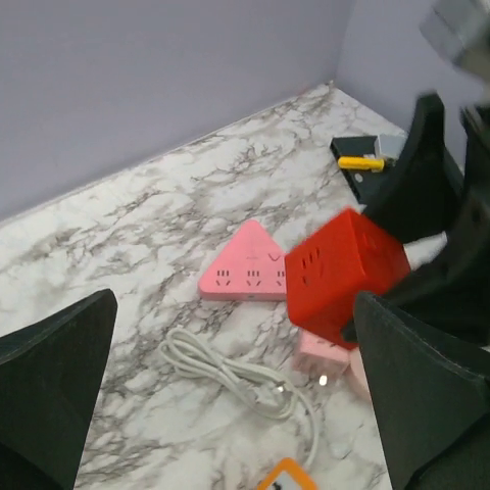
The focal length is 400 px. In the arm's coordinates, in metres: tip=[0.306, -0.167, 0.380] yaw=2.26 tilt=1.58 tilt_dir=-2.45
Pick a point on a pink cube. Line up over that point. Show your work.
Pink cube: at (317, 357)
Going straight down, the gripper lands at: (222, 486)
Error right in the image ~ 0.107 m
Error up in the image ~ 0.125 m
Image right, in the arm's axes = (cos(yaw), sin(yaw)) = (cos(2.26), sin(2.26)) = (-0.636, 0.772)
Image up, in the arm's axes = (-sin(yaw), cos(yaw)) = (-0.772, -0.636)
Move = error right * image right + error up * image up = 0.107 * (-0.636, 0.772) + 0.125 * (-0.772, -0.636) = (-0.165, 0.003) m
Target = tip + move = (0.306, -0.167) + (-0.165, 0.003) = (0.141, -0.164) m
Length of the move = sqrt((-0.165)**2 + 0.003**2) = 0.165 m
Lined up before moving (within 0.02 m)? 0.165 >= 0.02, so no
